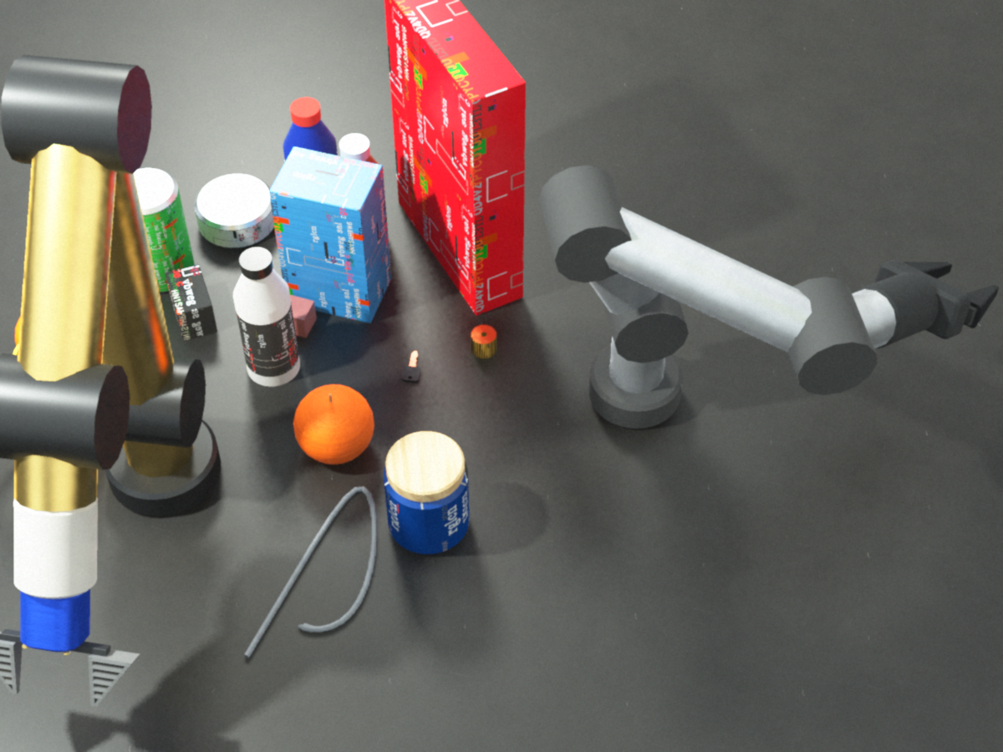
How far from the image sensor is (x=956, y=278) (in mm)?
1739

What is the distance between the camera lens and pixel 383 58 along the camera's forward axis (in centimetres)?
196.4

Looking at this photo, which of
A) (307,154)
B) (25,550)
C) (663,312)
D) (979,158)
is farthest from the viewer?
(979,158)

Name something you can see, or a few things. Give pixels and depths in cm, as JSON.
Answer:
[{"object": "box", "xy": [333, 232], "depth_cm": 160.9}, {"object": "cube", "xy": [302, 315], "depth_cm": 167.1}]

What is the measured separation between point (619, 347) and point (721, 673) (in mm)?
308

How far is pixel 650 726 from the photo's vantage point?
141.2cm

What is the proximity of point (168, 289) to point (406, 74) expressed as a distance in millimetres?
342

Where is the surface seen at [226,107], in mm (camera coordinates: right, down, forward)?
(-318, -310, 1910)

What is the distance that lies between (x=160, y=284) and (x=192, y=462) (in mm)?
252

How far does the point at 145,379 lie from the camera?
143.2cm

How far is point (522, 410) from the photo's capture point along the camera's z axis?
64.11 inches

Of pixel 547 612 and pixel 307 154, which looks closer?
pixel 547 612

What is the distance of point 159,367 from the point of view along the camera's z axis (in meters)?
1.434

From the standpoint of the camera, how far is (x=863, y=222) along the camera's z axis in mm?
1791

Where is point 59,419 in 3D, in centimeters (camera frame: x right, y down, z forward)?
(-32.7, 3.2, 122.3)

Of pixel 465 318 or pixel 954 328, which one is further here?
pixel 465 318

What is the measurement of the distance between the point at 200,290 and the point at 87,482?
1.449 ft

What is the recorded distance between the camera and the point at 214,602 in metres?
1.490
